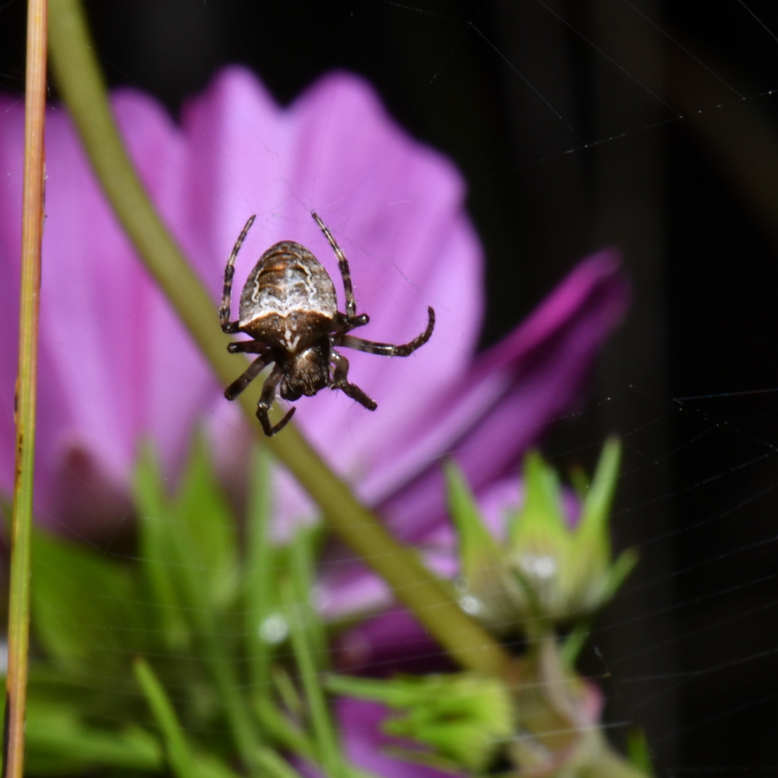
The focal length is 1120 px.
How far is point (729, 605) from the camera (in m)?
0.136
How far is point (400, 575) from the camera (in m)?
0.084
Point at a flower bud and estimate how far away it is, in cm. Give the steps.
Position in the image: (538, 549)
Edge pixels: (459, 593), (608, 512)
Span in pixels = √((608 − 459)² + (593 − 512)²) = 170 px
True span ≈ 1.3 cm
Depth = focal length × true span ÷ span in pixels = 1120 × 1.3 ÷ 170 = 8.6 cm
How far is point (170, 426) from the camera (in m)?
0.102
